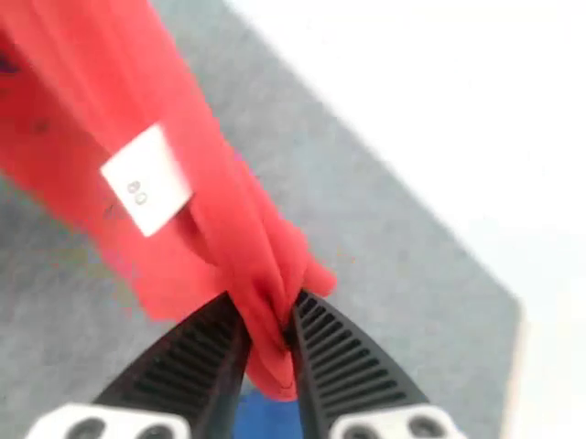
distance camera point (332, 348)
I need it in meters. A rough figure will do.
~0.10 meters
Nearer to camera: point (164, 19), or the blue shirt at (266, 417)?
The blue shirt at (266, 417)
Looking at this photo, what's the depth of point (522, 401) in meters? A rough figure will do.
~0.54 meters
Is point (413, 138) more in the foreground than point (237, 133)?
No
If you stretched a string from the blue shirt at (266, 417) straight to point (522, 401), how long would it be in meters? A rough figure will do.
~0.39 meters
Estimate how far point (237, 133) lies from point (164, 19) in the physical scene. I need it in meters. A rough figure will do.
~0.13 meters
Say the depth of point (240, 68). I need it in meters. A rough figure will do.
~0.43 meters
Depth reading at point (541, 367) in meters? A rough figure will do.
~0.57 meters
